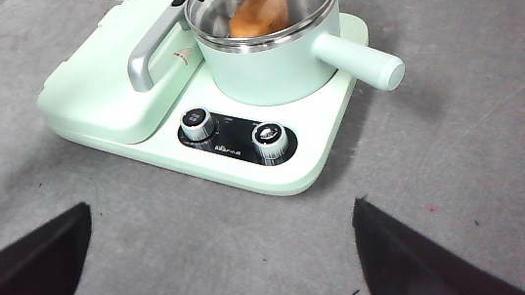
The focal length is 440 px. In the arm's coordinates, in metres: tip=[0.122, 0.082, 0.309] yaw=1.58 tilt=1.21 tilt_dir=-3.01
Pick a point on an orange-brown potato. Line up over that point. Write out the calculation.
Orange-brown potato: at (261, 16)
Going straight down, the gripper lands: below the picture
Gap right in the picture ≈ 0.000 m
Gap up in the picture ≈ 0.321 m
Picture right, in the arm's axes = (cos(yaw), sin(yaw)) = (cos(1.58), sin(1.58)) = (-0.009, 1.000)
Picture up, in the arm's axes = (-sin(yaw), cos(yaw)) = (-1.000, -0.009)
Move = gap right × picture right + gap up × picture up = 0.000 × (-0.009, 1.000) + 0.321 × (-1.000, -0.009) = (-0.321, -0.003) m
Goal = tip + move = (0.122, 0.082) + (-0.321, -0.003) = (-0.199, 0.079) m
Length of the move = √((-0.321)² + (-0.003)²) = 0.321 m
Lined up to begin with (within 0.02 m)? 0.321 ≥ 0.02, so no
